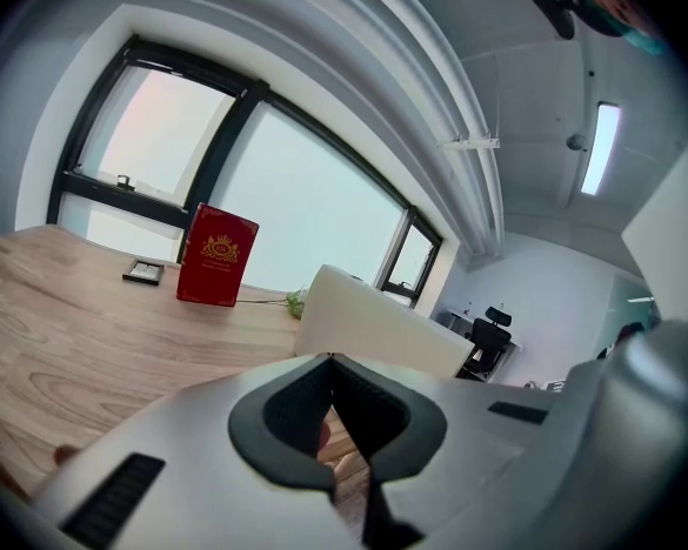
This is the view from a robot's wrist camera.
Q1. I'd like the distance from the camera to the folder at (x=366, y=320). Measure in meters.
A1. around 0.285 meters

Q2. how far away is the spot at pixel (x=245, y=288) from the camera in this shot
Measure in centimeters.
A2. around 65.5 centimeters

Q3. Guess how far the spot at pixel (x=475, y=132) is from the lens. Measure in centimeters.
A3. around 75.6 centimeters

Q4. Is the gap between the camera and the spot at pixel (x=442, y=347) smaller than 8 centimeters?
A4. nope

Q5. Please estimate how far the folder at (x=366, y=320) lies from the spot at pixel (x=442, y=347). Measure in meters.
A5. around 0.124 meters

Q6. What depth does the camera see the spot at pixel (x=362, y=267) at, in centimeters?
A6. around 170.8 centimeters

